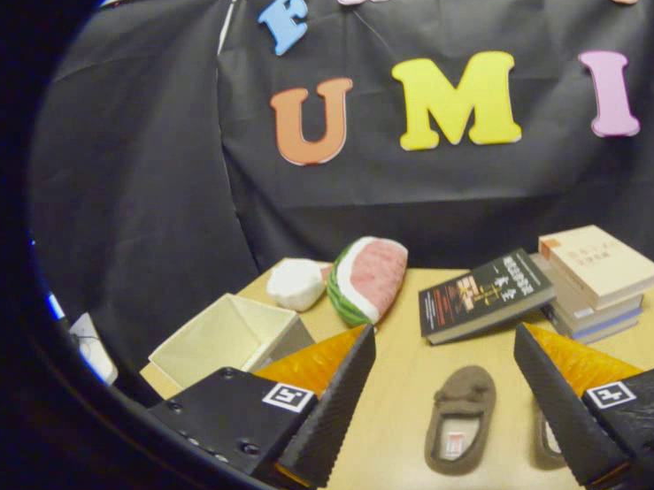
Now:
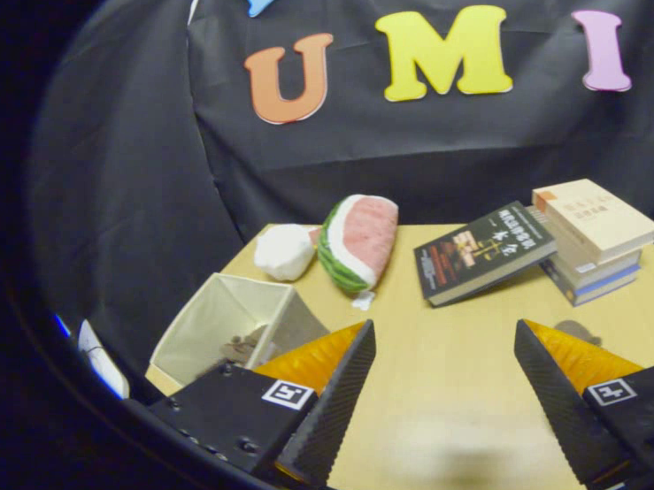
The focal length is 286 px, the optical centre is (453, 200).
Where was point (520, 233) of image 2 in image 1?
[521, 279]
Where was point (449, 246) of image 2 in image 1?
[452, 290]
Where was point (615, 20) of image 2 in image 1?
[622, 60]
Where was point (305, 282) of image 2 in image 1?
[312, 314]
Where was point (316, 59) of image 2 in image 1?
[337, 104]
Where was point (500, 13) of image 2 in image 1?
[508, 60]
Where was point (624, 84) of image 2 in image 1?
[632, 128]
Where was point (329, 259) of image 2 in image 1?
[336, 295]
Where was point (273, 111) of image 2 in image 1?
[295, 152]
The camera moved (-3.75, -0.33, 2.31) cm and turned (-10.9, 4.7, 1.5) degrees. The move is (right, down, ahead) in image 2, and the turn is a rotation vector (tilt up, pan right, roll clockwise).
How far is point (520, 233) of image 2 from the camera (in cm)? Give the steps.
Same point in image 1: (521, 279)
Lens distortion: too large to triangulate
Depth ~ 52.8 cm
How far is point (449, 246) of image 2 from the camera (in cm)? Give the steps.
Same point in image 1: (452, 290)
Lens distortion: too large to triangulate
Depth ~ 57.7 cm
